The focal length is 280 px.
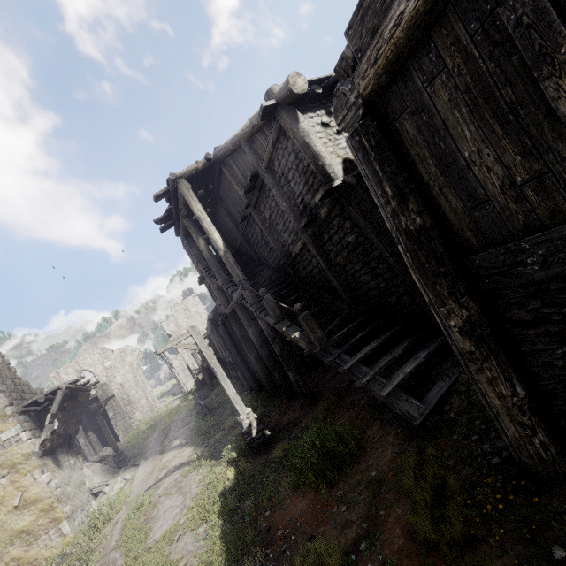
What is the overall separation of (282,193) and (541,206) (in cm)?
791

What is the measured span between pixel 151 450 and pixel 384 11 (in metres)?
23.3

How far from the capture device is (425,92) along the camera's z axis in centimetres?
276

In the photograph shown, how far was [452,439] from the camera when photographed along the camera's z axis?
4.54 metres

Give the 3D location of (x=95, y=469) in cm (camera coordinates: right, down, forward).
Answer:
(-1116, 1106, 1681)

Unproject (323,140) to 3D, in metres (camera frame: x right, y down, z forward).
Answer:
(1.09, -3.89, 7.70)

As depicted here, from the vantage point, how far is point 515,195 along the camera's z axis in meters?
2.52

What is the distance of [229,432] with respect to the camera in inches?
520

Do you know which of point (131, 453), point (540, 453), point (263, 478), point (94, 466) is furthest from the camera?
point (131, 453)

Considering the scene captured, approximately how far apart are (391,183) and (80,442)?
120 feet

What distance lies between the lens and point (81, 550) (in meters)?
10.1

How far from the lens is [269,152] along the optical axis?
9.12 metres

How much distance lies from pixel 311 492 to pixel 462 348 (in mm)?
4567

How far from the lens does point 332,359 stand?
7.11 meters

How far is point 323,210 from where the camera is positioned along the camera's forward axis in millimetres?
8141

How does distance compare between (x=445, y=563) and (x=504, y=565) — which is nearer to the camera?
(x=504, y=565)

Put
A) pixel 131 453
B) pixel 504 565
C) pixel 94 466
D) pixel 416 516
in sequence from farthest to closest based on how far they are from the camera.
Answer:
pixel 131 453 > pixel 94 466 > pixel 416 516 > pixel 504 565

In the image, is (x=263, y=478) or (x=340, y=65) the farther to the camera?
(x=263, y=478)

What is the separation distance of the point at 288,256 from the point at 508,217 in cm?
856

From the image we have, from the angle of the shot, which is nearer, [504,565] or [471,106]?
[471,106]

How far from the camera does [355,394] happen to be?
8.51 m

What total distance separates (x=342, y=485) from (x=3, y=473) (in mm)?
14971

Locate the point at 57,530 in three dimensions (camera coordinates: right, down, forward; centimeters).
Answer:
(-941, 1034, 1184)
